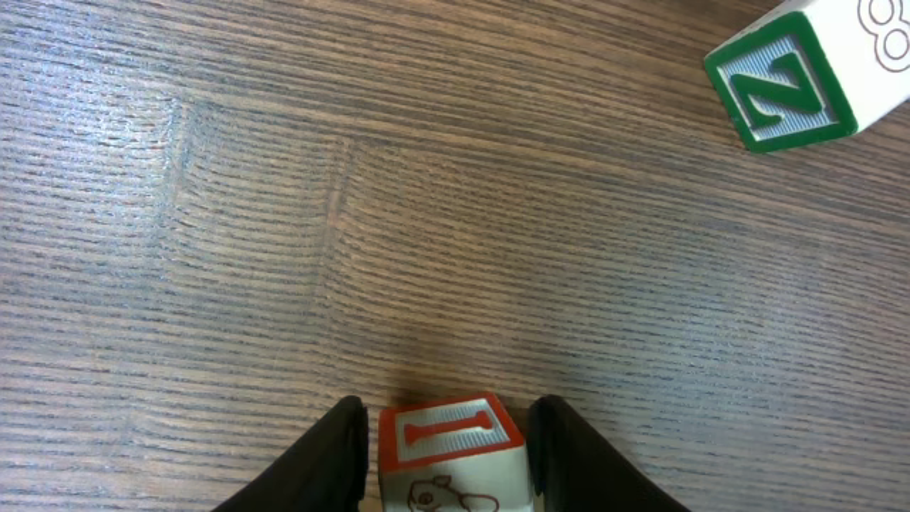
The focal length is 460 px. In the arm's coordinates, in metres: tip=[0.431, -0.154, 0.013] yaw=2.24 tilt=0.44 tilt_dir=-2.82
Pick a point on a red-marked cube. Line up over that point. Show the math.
Red-marked cube: pixel (448, 444)
Where the gripper would land: (450, 414)
Gap right in the picture ≈ -0.001 m
Gap up in the picture ≈ -0.004 m
Picture right, in the arm's axes = (cos(yaw), sin(yaw)) = (cos(2.24), sin(2.24)) = (-0.620, 0.784)
Picture up, in the arm's axes = (-sin(yaw), cos(yaw)) = (-0.784, -0.620)
Move = gap right × picture right + gap up × picture up = -0.001 × (-0.620, 0.784) + (-0.004) × (-0.784, -0.620) = (0.004, 0.002) m
Target = tip + move = (0.431, -0.154) + (0.004, 0.002) = (0.435, -0.152) m
Length of the move = √(0.004² + 0.002²) = 0.004 m
Lined up before moving (within 0.02 m)? 0.004 < 0.02, so yes
